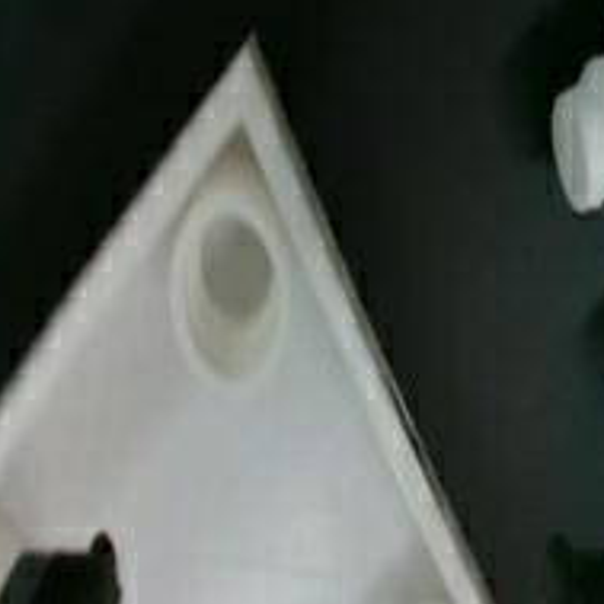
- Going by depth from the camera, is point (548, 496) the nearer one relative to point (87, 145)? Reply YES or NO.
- NO
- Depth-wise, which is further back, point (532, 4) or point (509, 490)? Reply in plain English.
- Point (509, 490) is deeper.
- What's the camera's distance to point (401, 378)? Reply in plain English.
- Roughly 174 mm from the viewpoint.
